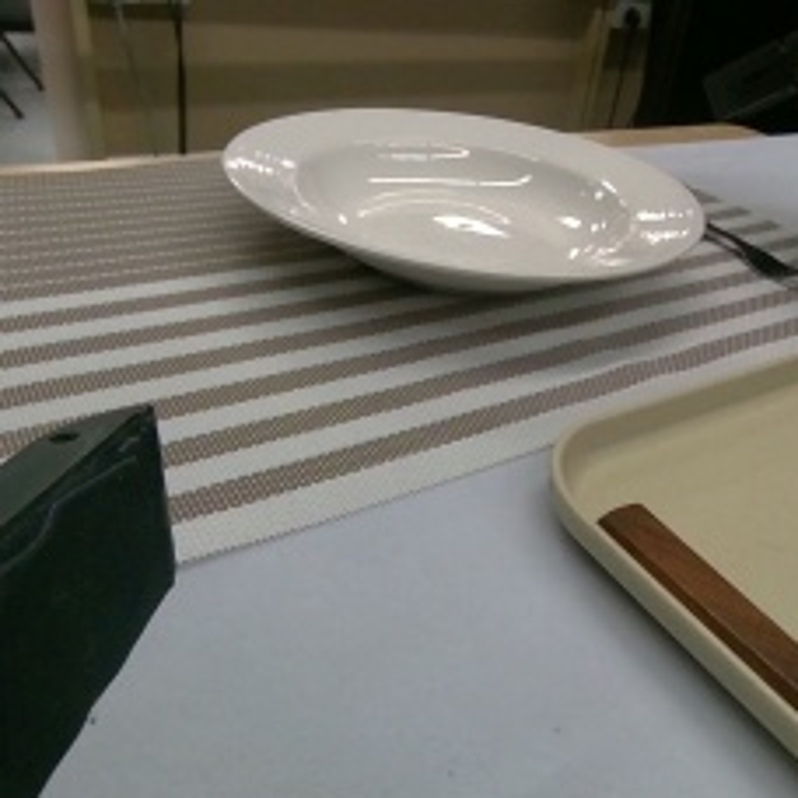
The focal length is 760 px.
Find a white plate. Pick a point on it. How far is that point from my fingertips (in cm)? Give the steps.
Where the fingertips would meet: pixel (529, 433), depth ≈ 11.2 cm
White plate: pixel (474, 201), depth ≈ 39.7 cm
Ahead = object depth - fingertip depth = 39.7 - 11.2 = 28.5 cm
Right of the fingertips ≈ -0.4 cm
Down from the fingertips ≈ -11.6 cm
Distance = sqrt(ahead^2 + right^2 + down^2) = sqrt(28.5^2 + (-0.4)^2 + (-11.6)^2) = 30.8 cm
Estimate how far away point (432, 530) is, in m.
0.203
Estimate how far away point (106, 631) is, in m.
0.077
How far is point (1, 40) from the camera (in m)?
3.043
